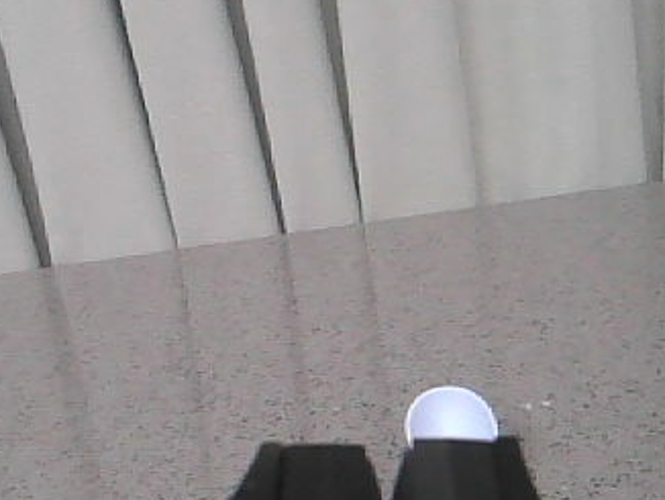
Which of the surface at 374,341 and the surface at 641,423 is at the front, depth-wise?
surface at 641,423
Depth of the surface at 494,417 from the viewer? Report lengths in inches.
16
Compare the surface at 49,178 with the surface at 245,407: which one is closer to the camera?
surface at 245,407
Which of the surface at 527,401 and the surface at 270,229 is the camera farther from?
surface at 270,229
The surface at 49,178 is how far from the surface at 270,229? Report lengths in inches.
7
